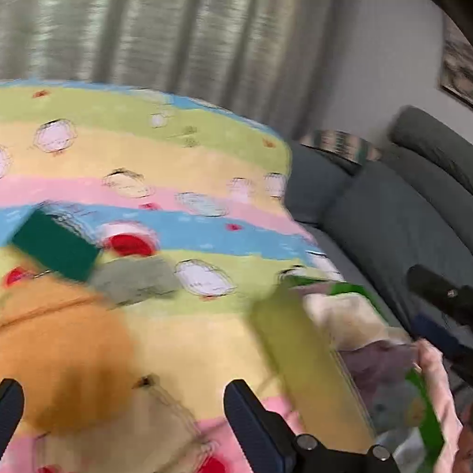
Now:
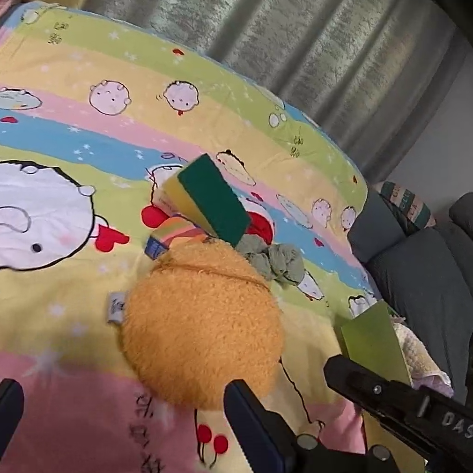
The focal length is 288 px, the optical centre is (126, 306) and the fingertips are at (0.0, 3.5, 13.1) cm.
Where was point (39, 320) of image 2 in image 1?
out of view
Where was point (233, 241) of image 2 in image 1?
[82, 277]
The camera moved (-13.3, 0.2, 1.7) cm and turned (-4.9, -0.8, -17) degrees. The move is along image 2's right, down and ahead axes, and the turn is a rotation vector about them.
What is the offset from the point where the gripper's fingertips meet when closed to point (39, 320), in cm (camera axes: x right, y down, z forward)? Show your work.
In image 1: out of view, so can't triangulate
Depth ≈ 17.4 cm
Right of the camera ≈ -5.5 cm
Down from the camera ≈ 0.8 cm
From the fingertips = (right, down, depth) − fingertips = (-5.5, 0.8, 17.4) − (0.0, 3.5, 13.1) = (-5.5, -2.7, 4.3) cm
Is that point where the fingertips would close? no
